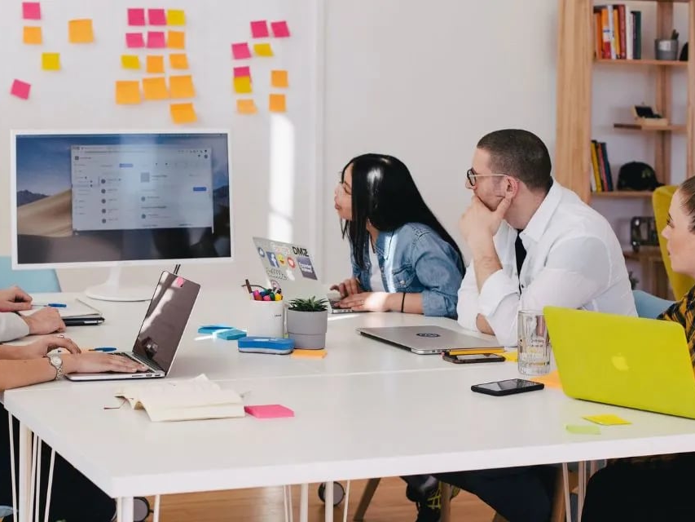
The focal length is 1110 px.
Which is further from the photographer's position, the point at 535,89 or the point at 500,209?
the point at 535,89

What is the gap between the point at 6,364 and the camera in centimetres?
193

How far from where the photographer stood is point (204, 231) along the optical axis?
3.34 metres

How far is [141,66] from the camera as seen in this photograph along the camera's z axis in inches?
182

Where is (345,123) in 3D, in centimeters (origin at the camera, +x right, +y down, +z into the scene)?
(-1, -61, 496)

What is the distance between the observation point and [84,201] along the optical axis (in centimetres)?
319

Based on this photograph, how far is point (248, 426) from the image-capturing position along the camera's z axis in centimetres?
165

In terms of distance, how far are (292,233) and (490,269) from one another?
94.6 inches

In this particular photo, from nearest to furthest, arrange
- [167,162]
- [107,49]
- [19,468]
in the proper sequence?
1. [19,468]
2. [167,162]
3. [107,49]

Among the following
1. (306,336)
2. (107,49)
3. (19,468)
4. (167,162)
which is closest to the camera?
(19,468)

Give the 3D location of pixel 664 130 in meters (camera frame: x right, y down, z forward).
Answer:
(1.51, -0.63, 5.37)

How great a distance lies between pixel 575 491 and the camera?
285 cm

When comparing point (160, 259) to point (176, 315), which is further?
point (160, 259)

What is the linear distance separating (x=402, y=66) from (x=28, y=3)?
1.65m

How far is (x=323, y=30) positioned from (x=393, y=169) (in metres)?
1.67

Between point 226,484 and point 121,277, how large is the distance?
3.45m

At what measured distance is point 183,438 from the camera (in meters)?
1.57

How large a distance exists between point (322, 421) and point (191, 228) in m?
1.72

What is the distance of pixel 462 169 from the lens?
519 centimetres

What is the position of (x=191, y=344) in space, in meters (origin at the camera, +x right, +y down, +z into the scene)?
(-0.34, 0.18, 2.45)

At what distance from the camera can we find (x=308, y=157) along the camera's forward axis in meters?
4.92

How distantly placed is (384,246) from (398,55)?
6.17 feet
